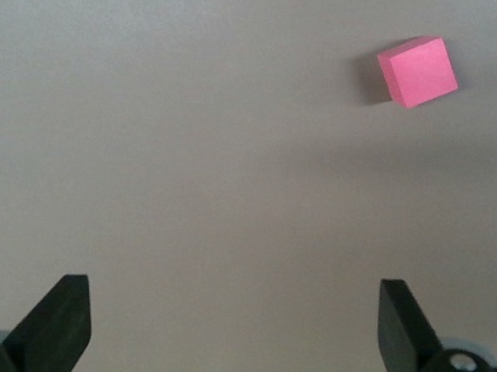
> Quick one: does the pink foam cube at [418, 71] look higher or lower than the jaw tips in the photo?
higher
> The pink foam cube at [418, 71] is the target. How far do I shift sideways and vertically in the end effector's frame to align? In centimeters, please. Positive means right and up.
[17.2, 8.3]
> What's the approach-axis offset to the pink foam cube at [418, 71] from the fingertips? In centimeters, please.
36.9
